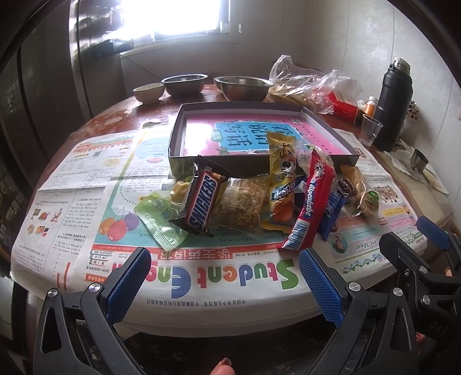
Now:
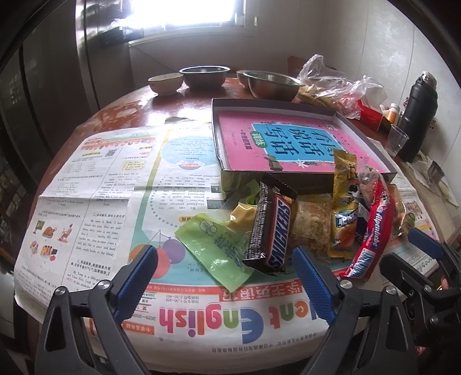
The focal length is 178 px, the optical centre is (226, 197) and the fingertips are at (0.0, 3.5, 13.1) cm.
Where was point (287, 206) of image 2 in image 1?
[214, 180]
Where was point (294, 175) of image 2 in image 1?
[230, 158]
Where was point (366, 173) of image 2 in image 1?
[306, 151]
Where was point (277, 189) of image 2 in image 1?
[209, 168]
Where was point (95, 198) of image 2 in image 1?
[80, 188]
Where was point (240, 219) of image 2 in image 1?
[176, 192]
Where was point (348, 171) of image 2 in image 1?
[280, 149]
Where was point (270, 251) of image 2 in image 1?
[190, 212]
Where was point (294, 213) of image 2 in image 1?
[224, 187]
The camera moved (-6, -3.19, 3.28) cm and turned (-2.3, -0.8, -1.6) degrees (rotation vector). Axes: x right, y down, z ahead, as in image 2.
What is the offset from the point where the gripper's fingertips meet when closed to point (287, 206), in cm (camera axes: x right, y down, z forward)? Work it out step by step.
Same point in image 1: (214, 180)
Lens distortion: small
Without the rotation = (214, 180) rotated by (2.3, 0.8, 1.6) degrees = (217, 172)
Shift in x = 217 - 287 = -70 px
Pixels from centre = 217 - 226 = -9 px
Depth = (focal length * move right - pixels from centre * move ahead) / shift = (178 * (-6) - (-9) * 3.28) / (-70) = (-1068 - (-29.52)) / (-70) = -1038.48 / (-70) = 14.8 cm
Right of the camera ≈ 5.3 cm
Down from the camera ≈ 0.8 cm
Offset = (right, down, depth) - fingertips = (5.3, 0.8, 14.8) - (0.0, 3.5, 13.1) = (5.3, -2.7, 1.7) cm
Between the fingers? no
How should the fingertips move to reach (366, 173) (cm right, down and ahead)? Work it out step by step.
Same point in image 1: (306, 151)
Lens distortion: too large to triangulate
Estimated depth ≈ 16.2 cm
Right of the camera ≈ 16.5 cm
Down from the camera ≈ -2.9 cm
Offset = (right, down, depth) - fingertips = (16.5, -2.9, 16.2) - (0.0, 3.5, 13.1) = (16.5, -6.4, 3.1) cm
Between the fingers? no
